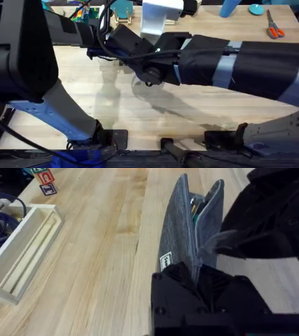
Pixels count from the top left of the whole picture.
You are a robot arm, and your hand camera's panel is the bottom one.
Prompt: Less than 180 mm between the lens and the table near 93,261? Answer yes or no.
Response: No.

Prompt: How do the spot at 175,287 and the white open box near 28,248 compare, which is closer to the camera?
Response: spot at 175,287

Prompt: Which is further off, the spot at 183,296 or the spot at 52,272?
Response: spot at 52,272

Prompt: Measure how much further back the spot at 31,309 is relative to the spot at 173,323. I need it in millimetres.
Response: 152

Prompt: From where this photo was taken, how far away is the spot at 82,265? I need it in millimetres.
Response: 290

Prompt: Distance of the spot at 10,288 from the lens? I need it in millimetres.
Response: 257

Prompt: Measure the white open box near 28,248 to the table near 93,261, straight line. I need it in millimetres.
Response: 119

